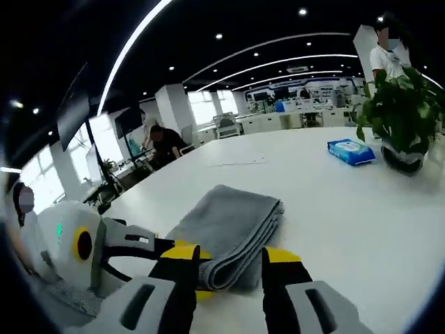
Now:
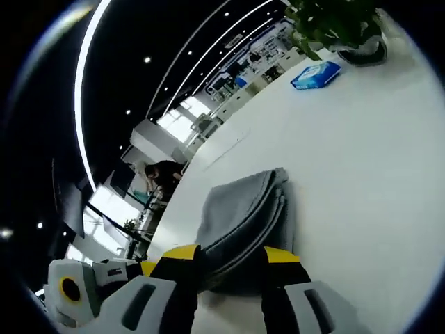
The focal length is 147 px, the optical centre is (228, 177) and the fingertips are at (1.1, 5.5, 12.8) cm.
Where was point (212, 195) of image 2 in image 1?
[217, 190]
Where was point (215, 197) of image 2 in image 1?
[219, 193]
